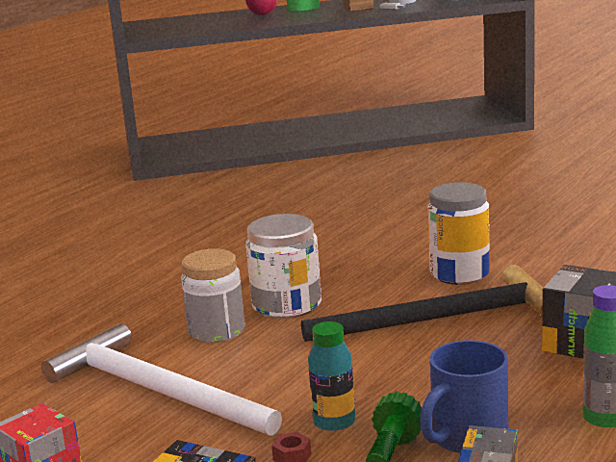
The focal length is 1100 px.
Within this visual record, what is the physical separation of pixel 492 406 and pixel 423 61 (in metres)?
1.678

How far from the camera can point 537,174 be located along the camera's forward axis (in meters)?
1.762

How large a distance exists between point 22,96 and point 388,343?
5.105 feet

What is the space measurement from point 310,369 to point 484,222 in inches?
15.38

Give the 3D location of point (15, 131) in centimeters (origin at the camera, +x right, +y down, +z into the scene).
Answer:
(-59.8, -20.4, 225.1)

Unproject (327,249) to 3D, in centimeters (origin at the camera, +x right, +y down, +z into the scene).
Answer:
(2.7, 2.6, 152.6)

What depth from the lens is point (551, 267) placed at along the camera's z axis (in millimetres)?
1415

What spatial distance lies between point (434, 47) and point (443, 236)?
144.3 cm

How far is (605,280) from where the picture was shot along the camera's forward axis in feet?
3.884

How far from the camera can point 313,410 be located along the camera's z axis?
3.573ft

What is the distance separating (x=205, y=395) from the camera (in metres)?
1.121

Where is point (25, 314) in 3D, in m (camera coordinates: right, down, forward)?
(-0.358, 0.106, 1.396)

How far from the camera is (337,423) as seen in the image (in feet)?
3.540

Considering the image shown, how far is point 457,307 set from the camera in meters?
1.288

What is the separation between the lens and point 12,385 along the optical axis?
3.999 ft

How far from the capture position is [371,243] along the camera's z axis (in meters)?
1.538
